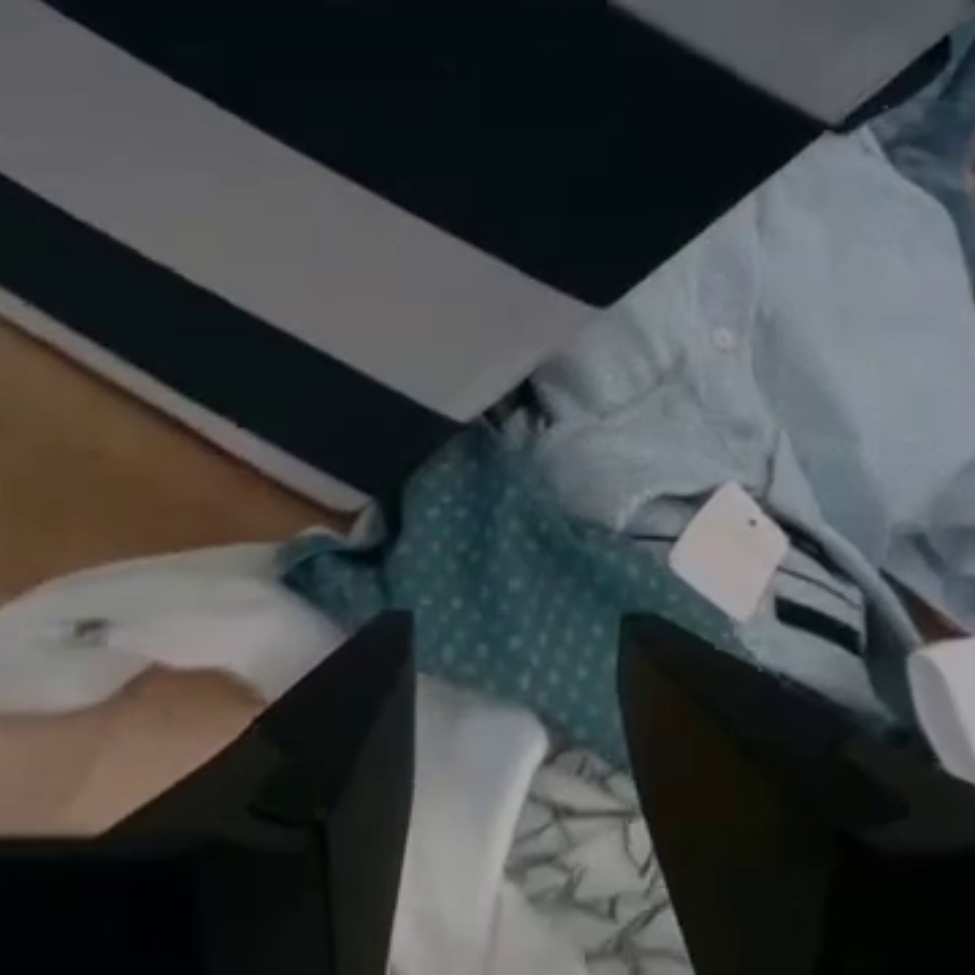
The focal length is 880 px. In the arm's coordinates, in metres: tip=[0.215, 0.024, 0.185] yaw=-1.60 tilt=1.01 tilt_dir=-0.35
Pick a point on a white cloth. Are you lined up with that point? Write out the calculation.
White cloth: at (196, 610)
Where the gripper would land, going straight down: (181, 889)
Gap right in the picture ~ -0.013 m
Gap up in the picture ~ 0.074 m
Picture right, in the arm's axes = (cos(yaw), sin(yaw)) = (cos(-1.60), sin(-1.60)) = (-0.029, -1.000)
Picture up, in the arm's axes = (-sin(yaw), cos(yaw)) = (1.000, -0.029)
Move = gap right * picture right + gap up * picture up = -0.013 * (-0.029, -1.000) + 0.074 * (1.000, -0.029) = (0.074, 0.011) m
Goal = tip + move = (0.215, 0.024) + (0.074, 0.011) = (0.289, 0.035) m
Distance to move = sqrt(0.074**2 + 0.011**2) = 0.075 m
Lined up (within 0.02 m)? 0.075 >= 0.02, so no
